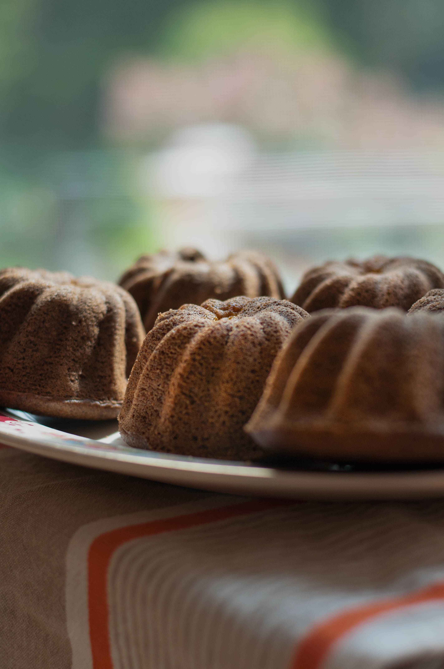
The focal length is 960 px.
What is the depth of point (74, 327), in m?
0.45
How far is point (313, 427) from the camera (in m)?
0.35
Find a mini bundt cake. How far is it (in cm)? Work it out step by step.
Pixel: (204, 377)
Edges: (142, 447), (273, 299)
Span in pixels = sqrt((273 - 142)**2 + (447 - 299)**2) = 198 px
Physical span ~ 8.0 cm
Distance from the camera = focal length * physical span / span in pixels = 960 * 8.0 / 198 = 38.8 cm
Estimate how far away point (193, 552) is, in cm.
35.1
